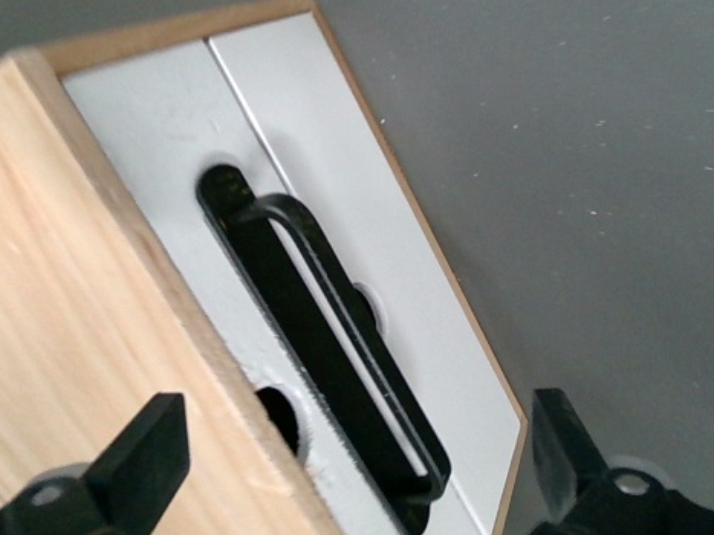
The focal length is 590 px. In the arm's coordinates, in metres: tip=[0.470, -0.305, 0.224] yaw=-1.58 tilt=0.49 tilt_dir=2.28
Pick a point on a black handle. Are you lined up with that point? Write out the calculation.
Black handle: at (326, 344)
Where the gripper would land: (520, 168)
Offset right in the image ~ -0.052 m
Offset up in the image ~ -0.033 m
Image right, in the arm's axes = (cos(yaw), sin(yaw)) = (cos(-1.58), sin(-1.58)) = (-0.009, -1.000)
Image up, in the arm's axes = (-sin(yaw), cos(yaw)) = (1.000, -0.009)
Move = offset right * image right + offset up * image up = -0.052 * (-0.009, -1.000) + (-0.033) * (1.000, -0.009) = (-0.033, 0.052) m
New position = tip + move = (0.470, -0.305) + (-0.033, 0.052) = (0.437, -0.253) m
Length of the move = sqrt((-0.033)**2 + 0.052**2) = 0.062 m
Lined up (within 0.02 m)? 0.062 >= 0.02, so no
